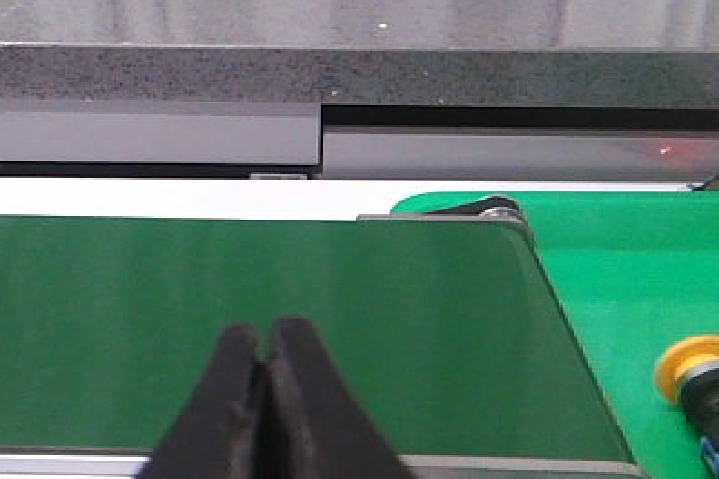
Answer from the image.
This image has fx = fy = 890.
Point to the green conveyor belt, then give the depth in meters.
<106, 325>, 0.336 m
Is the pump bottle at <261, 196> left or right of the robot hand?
I don't see a pump bottle.
